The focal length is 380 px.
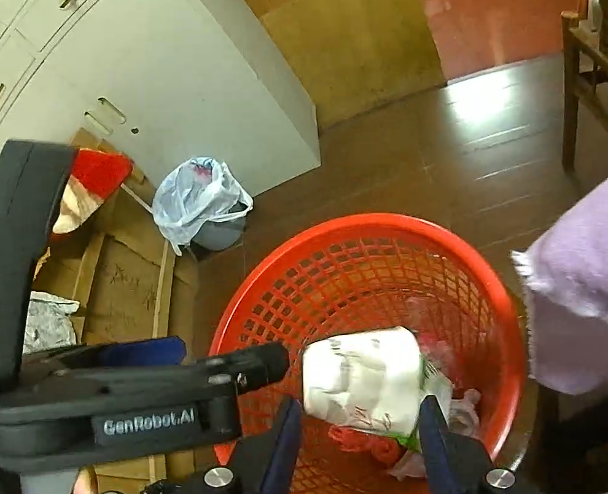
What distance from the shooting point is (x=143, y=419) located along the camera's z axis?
95 millimetres

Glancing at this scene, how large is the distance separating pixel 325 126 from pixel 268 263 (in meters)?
1.18

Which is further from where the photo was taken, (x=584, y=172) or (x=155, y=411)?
(x=584, y=172)

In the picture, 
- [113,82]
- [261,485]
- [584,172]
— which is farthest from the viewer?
[113,82]

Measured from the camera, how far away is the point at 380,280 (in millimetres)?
309

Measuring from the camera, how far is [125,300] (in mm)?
890

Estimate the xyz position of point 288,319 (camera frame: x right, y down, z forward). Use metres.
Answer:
(-0.013, 0.059, 0.310)

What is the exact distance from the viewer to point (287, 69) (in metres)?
1.24

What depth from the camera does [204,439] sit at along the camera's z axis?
0.334 feet

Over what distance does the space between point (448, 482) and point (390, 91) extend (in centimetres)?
150.6

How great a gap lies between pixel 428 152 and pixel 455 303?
0.90 metres

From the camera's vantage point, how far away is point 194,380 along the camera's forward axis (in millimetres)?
107

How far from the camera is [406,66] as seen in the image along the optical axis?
4.270ft

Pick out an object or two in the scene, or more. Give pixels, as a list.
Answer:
- white wrapper (360, 379)

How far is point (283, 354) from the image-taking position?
0.17m

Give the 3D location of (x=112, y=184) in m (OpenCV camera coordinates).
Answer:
(-0.471, -0.169, 0.839)

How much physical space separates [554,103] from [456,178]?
47.1 cm

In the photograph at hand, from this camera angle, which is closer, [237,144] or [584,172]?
[584,172]
